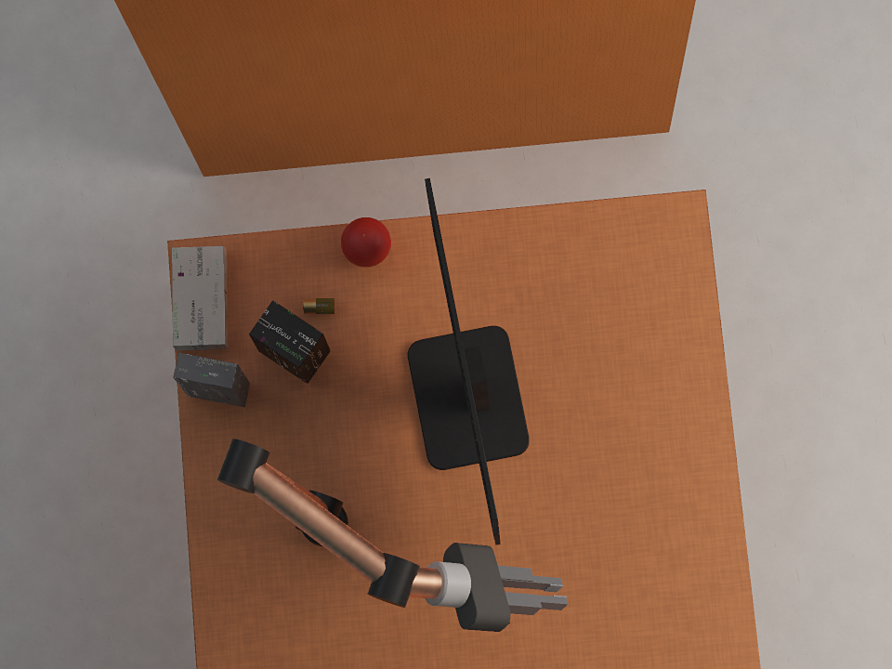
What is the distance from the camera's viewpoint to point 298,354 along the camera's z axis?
12.559 feet

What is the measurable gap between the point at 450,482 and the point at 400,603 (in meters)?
0.49

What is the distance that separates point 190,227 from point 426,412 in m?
0.99

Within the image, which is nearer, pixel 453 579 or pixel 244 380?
pixel 453 579

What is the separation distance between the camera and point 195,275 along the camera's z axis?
397.0 centimetres

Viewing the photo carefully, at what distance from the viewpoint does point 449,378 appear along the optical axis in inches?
155.55

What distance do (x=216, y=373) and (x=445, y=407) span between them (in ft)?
1.29

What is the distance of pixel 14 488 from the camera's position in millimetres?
4650

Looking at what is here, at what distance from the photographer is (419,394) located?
3947mm

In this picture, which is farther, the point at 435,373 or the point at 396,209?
the point at 396,209

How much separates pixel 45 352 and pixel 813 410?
4.901 ft

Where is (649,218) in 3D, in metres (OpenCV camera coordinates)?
(0.338, -0.192, 4.003)

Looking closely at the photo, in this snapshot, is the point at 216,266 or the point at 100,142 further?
the point at 100,142

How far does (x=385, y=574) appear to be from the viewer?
3.46 m

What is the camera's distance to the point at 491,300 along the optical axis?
156.88 inches

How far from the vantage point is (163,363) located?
468.9 centimetres

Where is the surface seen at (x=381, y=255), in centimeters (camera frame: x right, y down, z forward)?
(-10.6, -12.9, 395.0)

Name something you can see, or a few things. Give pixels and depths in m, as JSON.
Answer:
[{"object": "box", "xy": [290, 342], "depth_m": 3.832}, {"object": "monitor", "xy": [450, 397], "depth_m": 3.945}]
